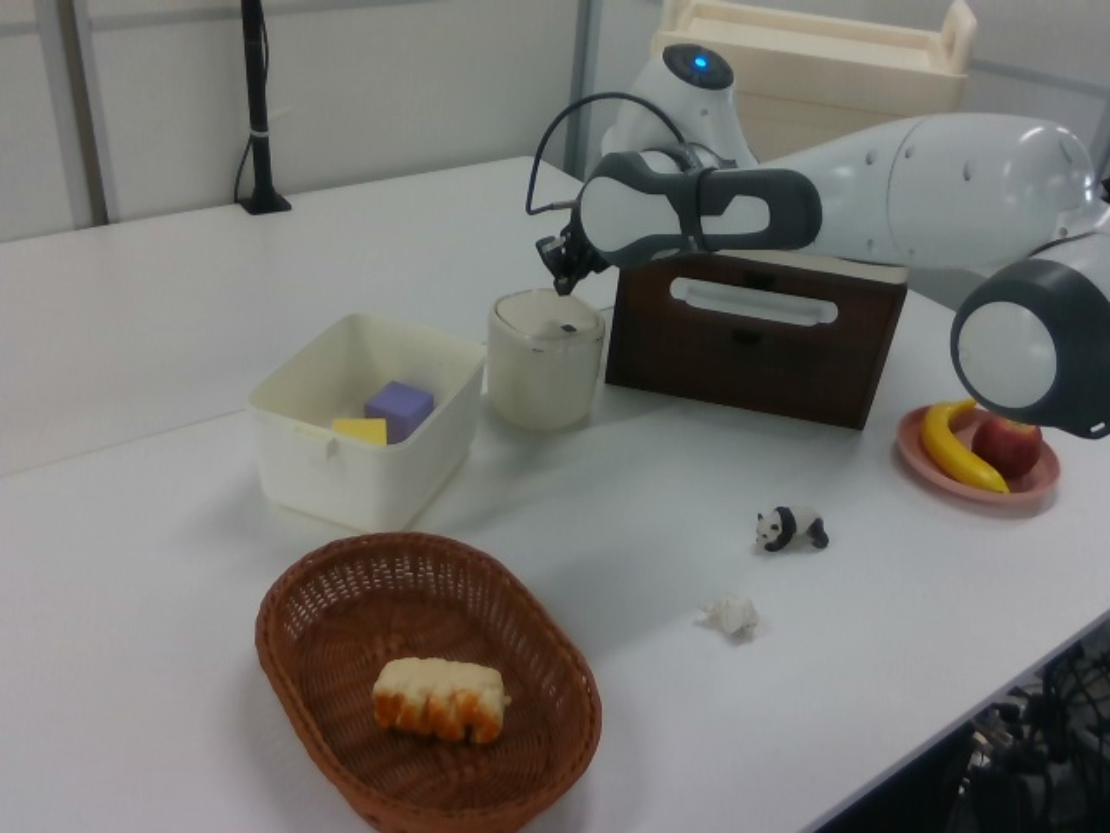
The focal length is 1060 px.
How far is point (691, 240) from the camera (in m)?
0.864
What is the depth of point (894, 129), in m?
0.766
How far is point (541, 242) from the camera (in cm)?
115.2
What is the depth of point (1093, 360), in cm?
61.6
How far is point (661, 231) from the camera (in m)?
0.884
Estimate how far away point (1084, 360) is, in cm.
61.7
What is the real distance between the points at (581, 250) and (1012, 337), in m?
0.596
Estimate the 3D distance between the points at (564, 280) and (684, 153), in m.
0.307
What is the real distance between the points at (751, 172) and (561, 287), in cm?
44.6
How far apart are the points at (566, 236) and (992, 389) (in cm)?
58.2
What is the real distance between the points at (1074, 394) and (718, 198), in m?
0.314
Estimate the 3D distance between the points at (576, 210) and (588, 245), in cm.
4.8
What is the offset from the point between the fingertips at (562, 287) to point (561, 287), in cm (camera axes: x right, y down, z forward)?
-0.2, 0.2, -1.7
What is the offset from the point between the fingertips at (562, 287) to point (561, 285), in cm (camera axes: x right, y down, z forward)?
-0.2, 0.0, -2.0
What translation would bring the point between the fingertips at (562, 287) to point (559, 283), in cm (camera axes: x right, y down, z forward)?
-0.4, -0.1, -2.3
